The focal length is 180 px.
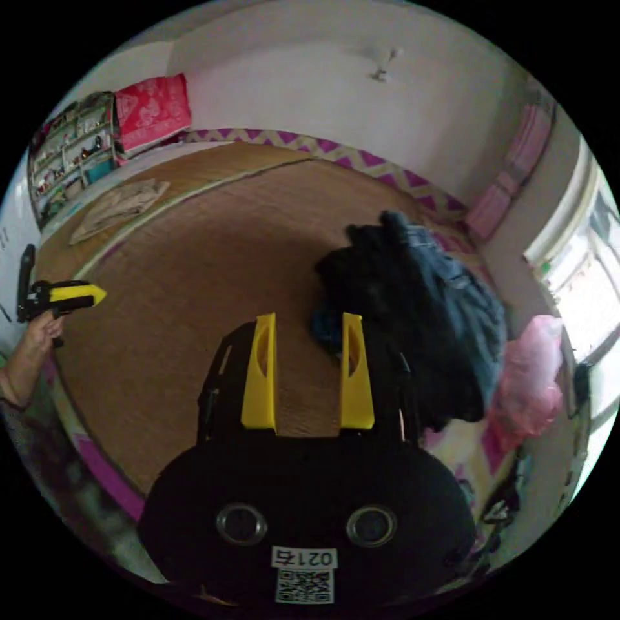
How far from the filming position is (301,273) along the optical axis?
402mm

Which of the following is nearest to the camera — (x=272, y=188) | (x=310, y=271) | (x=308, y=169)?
(x=310, y=271)

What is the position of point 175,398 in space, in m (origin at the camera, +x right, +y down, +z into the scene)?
(-0.203, 0.125, 0.213)

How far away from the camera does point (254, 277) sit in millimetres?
369

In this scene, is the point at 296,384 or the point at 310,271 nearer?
the point at 296,384

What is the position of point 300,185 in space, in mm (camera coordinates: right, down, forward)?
(-45, -575, 695)

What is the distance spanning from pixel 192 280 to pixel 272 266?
17.8 cm

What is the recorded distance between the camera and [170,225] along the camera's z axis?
1.322ft

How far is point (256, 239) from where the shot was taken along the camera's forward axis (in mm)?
434

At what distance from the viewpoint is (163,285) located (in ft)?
1.007

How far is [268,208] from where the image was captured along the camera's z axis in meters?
0.530

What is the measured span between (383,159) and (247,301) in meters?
1.568

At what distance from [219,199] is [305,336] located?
1.853 feet

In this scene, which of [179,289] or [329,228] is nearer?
[179,289]

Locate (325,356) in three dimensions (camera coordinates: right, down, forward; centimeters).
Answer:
(2.5, 7.2, 30.5)

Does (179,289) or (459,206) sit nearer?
(179,289)

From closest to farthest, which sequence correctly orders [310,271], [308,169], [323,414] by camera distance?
[323,414]
[310,271]
[308,169]

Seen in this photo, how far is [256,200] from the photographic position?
0.546 metres

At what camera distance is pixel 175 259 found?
0.348 meters

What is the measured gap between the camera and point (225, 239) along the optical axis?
1.354ft

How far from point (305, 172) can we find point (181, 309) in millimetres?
964

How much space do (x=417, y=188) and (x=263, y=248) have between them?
145.9 centimetres

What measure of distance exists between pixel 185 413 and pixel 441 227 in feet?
4.607
